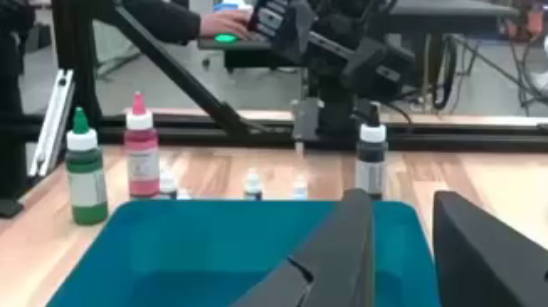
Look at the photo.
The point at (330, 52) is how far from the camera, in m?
Roughly 0.600 m from the viewpoint.
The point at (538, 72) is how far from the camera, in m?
Roughly 3.829 m from the viewpoint.
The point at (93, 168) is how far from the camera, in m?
Roughly 0.574 m from the viewpoint.
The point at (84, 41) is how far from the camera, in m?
Roughly 0.765 m from the viewpoint.
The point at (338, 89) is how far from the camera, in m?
Roughly 0.760 m from the viewpoint.
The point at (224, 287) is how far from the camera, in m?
Roughly 0.484 m from the viewpoint.
